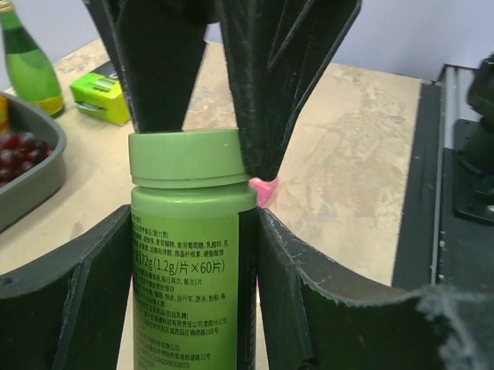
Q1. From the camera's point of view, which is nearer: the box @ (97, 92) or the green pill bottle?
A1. The green pill bottle

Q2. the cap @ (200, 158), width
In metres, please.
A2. 0.018 m

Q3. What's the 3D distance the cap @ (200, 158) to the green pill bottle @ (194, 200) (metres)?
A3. 0.014 m

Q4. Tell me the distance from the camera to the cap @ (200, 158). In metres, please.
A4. 0.113 m

